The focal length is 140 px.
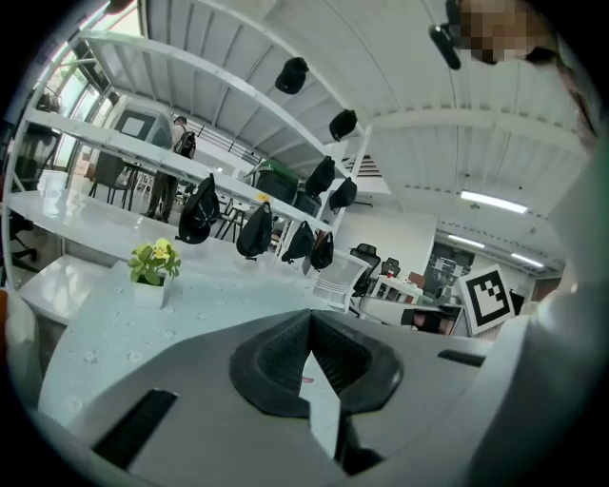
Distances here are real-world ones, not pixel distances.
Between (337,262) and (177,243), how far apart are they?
1.084 meters

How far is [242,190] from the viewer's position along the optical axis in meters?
0.570

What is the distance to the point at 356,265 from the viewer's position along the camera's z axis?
1163mm

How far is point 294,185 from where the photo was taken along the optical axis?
2.956 feet

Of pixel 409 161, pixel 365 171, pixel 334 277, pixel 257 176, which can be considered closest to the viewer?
pixel 257 176

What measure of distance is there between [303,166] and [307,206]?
38.5 cm

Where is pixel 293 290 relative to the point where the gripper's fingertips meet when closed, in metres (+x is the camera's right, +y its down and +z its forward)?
(-0.071, 0.183, 0.560)

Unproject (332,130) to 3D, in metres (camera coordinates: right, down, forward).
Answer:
(0.163, -0.702, 0.767)

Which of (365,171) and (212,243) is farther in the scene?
(365,171)

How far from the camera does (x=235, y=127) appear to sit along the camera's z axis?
79.2 cm

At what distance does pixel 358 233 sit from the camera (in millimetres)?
4499

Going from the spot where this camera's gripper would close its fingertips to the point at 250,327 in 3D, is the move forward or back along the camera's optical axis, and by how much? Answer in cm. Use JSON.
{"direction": "back", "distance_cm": 3.3}

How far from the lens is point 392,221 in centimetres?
396.4

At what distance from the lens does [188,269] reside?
0.438 m

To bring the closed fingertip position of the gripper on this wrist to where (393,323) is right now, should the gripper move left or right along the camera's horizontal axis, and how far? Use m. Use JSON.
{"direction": "right", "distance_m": 0.101}

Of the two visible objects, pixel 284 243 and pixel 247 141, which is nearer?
pixel 247 141

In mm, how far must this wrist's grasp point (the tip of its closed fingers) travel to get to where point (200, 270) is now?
557

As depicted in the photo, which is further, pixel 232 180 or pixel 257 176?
pixel 257 176

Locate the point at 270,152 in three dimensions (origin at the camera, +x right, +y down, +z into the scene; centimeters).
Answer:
(-30.0, -74.8, 107.2)

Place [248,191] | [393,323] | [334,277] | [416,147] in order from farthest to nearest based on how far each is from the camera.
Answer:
1. [416,147]
2. [334,277]
3. [248,191]
4. [393,323]

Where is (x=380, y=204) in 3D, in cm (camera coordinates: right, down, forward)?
(236.4, -118.9, 426.2)

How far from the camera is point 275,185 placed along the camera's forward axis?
804 mm

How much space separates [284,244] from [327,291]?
23.72 inches

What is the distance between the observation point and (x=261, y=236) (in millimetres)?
624

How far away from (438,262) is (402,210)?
278.0 centimetres

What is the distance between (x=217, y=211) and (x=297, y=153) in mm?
745

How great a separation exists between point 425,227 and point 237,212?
467.1cm
